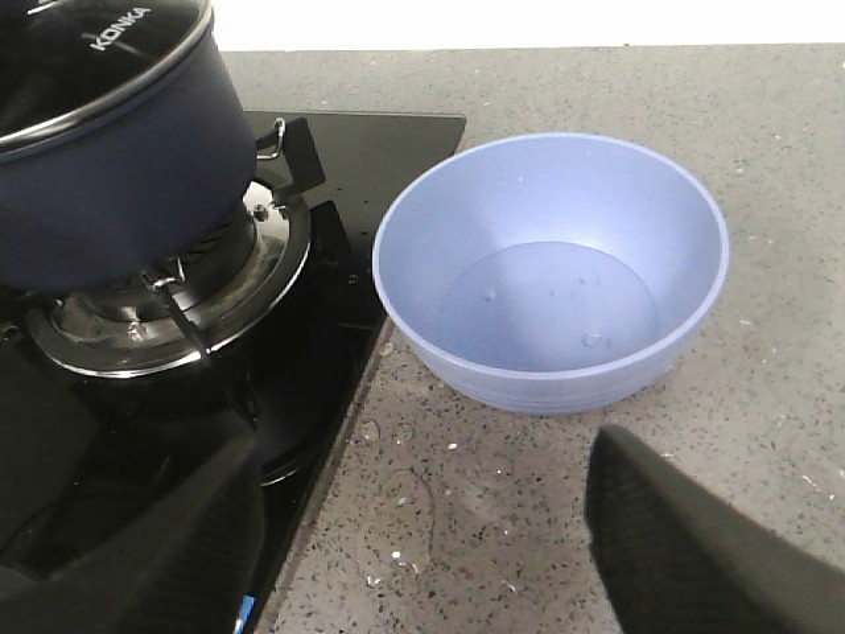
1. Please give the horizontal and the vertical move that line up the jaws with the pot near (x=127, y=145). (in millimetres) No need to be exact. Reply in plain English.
The move is 121 mm left and 37 mm up.
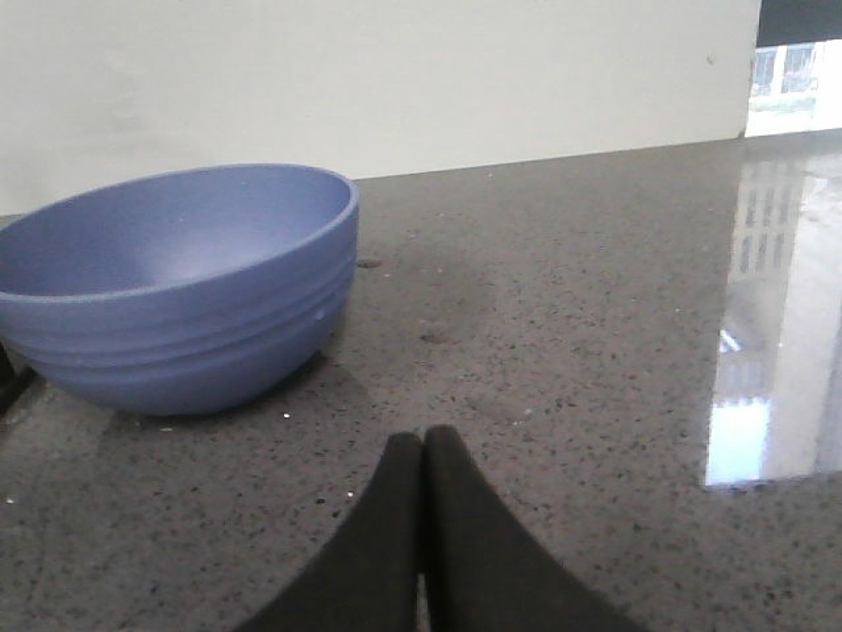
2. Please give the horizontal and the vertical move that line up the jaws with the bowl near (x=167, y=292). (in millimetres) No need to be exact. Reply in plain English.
The move is 77 mm left and 5 mm up.
